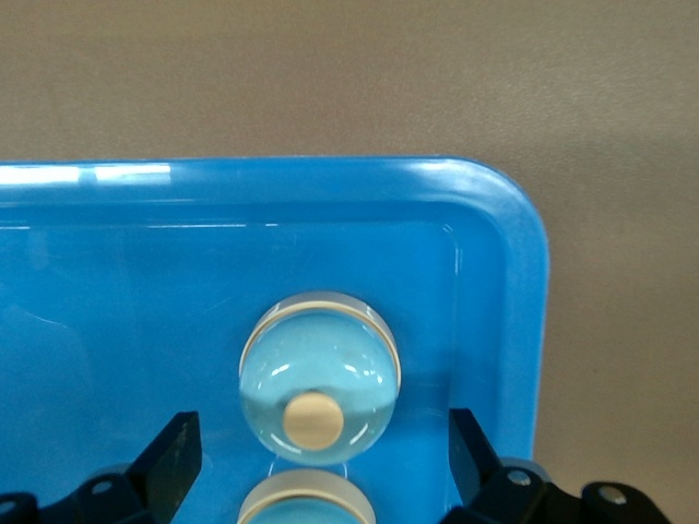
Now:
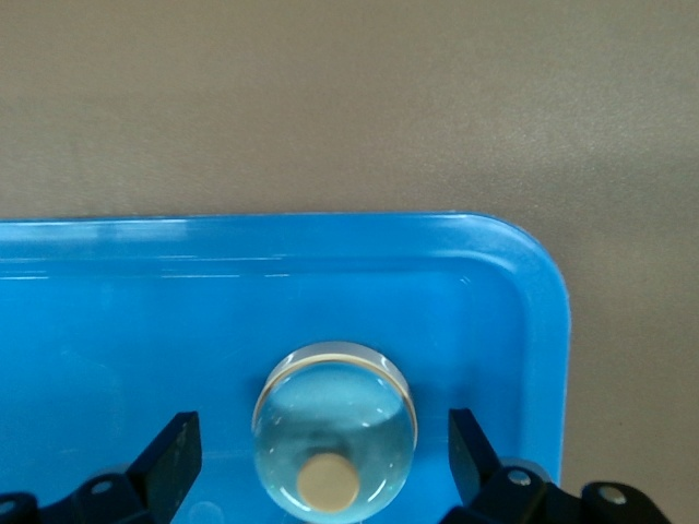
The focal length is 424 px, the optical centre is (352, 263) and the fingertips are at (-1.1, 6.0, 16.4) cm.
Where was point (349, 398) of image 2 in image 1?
[334, 343]
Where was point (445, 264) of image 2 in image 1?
[428, 212]
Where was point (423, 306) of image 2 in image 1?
[407, 256]
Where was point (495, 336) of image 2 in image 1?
[476, 285]
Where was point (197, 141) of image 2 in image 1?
[179, 88]
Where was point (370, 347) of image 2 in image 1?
[356, 297]
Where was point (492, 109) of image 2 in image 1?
[477, 58]
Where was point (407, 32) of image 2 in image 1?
out of view
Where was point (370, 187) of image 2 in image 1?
[355, 136]
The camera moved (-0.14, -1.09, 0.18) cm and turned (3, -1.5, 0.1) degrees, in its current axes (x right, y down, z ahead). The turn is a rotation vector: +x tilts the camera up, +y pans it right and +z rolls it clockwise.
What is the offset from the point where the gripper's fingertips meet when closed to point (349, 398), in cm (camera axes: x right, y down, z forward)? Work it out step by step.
Same point in image 1: (334, 343)
Lens distortion: small
Without the rotation = (334, 343) rotated by (-3, 1.5, -0.1) degrees = (345, 366)
Shift in y = 366 - 398 = -32 px
Pixels from centre = 366 - 263 = 103 px
Depth = (focal length * move down - pixels from centre * move ahead) / shift = (424 * (-1.09) - 103 * 0.18) / (-32) = (-462.16 - 18.54) / (-32) = -480.7 / (-32) = 15.0 cm
Right of the camera = (x - centre x) * depth / focal length = (349 - 352) * 15.0 / 424 = -0.1 cm
Down from the camera = (y - centre y) * depth / focal length = (398 - 263) * 15.0 / 424 = 4.8 cm
Offset = (right, down, depth) - fingertips = (-0.1, 4.8, 15.0) - (-1.1, 6.0, 16.4) = (1.0, -1.2, -1.4) cm
Between the fingers? maybe
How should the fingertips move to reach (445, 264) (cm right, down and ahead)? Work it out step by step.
Same point in image 1: (428, 212)
Lens distortion: small
Without the rotation = (428, 212) rotated by (-3, 1.5, -0.1) degrees = (439, 234)
Shift in y = 234 - 264 = -30 px
Pixels from centre = 234 - 263 = -29 px
Depth = (focal length * move down - pixels from centre * move ahead) / shift = (424 * (-1.09) - (-29) * 0.18) / (-30) = (-462.16 - (-5.22)) / (-30) = -456.94 / (-30) = 15.2 cm
Right of the camera = (x - centre x) * depth / focal length = (445 - 352) * 15.2 / 424 = 3.3 cm
Down from the camera = (y - centre y) * depth / focal length = (264 - 263) * 15.2 / 424 = 0.0 cm
Offset = (right, down, depth) - fingertips = (3.3, 0.0, 15.2) - (-1.1, 6.0, 16.4) = (4.4, -6.0, -1.2) cm
Between the fingers? no
